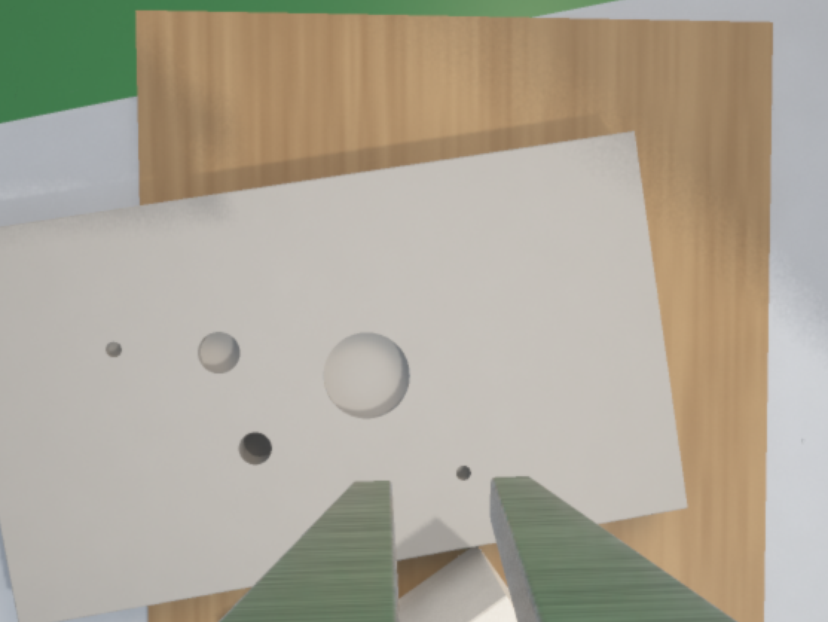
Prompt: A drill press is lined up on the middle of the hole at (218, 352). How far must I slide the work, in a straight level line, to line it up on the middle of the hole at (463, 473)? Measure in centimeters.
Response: 8.5cm

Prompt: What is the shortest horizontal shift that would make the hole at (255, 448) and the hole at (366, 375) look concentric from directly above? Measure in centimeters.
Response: 4.1cm

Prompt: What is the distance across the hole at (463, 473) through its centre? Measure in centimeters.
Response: 0.5cm

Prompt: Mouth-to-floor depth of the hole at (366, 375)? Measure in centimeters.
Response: 0.4cm

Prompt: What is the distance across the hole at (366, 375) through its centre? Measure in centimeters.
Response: 2.7cm

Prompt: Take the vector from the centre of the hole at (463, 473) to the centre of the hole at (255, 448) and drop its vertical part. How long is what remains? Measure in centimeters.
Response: 6.6cm

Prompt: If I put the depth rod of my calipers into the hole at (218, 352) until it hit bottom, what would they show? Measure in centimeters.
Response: 0.5cm

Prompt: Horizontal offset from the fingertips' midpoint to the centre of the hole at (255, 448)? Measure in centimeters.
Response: 4.5cm

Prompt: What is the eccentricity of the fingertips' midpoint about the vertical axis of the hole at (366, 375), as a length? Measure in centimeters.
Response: 1.3cm

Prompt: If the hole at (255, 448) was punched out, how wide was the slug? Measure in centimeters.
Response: 1.0cm

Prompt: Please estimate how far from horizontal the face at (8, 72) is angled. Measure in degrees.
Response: 0 degrees

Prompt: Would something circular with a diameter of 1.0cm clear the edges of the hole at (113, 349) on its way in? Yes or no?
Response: No

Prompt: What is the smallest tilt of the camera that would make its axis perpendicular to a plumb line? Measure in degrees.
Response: 85 degrees

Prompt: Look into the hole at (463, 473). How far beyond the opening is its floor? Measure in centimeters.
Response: 0.4cm

